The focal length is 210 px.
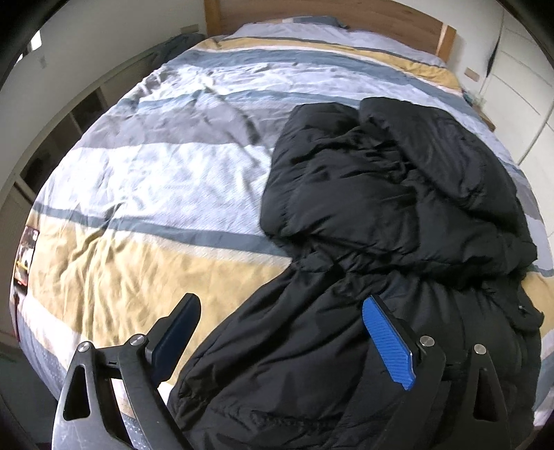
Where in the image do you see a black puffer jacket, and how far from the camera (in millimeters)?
(398, 193), 187 millimeters

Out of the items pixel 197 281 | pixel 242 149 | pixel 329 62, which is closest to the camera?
pixel 197 281

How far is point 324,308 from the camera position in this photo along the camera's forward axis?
0.559 feet

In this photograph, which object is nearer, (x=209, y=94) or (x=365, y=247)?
(x=365, y=247)

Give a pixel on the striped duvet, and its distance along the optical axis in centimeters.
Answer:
(155, 180), 30.7 centimeters

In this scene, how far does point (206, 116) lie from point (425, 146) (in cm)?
42.7

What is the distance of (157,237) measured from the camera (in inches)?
10.02

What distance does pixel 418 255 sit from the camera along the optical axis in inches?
6.47

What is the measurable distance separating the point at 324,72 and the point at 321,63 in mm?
145

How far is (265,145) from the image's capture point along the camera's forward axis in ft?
1.152

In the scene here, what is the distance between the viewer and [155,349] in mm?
62

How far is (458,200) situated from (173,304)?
1.128ft

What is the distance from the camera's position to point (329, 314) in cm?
16.7

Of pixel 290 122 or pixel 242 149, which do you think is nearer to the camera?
pixel 290 122

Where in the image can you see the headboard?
(346, 13)

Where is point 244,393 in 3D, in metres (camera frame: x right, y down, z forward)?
(-0.030, 0.128, 0.138)

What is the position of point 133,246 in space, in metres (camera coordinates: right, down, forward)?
(-0.211, 0.014, 0.250)

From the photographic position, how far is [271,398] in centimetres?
13.0

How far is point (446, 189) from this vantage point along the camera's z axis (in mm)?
175

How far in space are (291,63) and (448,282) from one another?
840 millimetres
